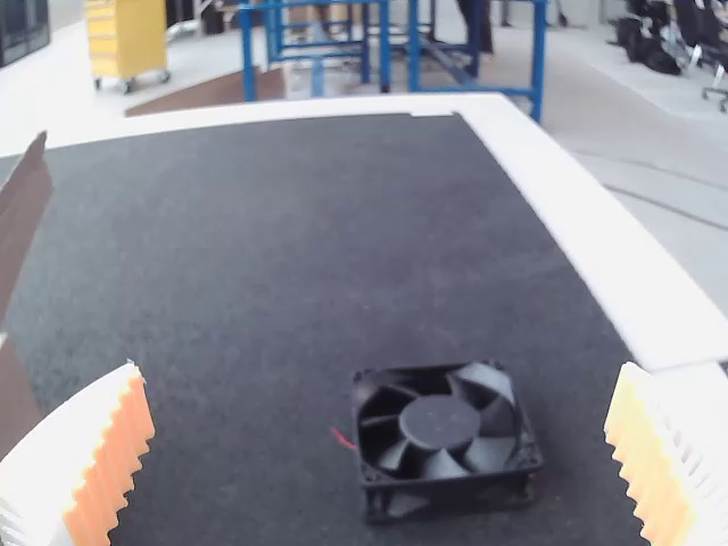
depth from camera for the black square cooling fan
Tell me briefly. Close to 31.9 centimetres.
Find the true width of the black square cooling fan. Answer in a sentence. It's about 9.2 centimetres across.
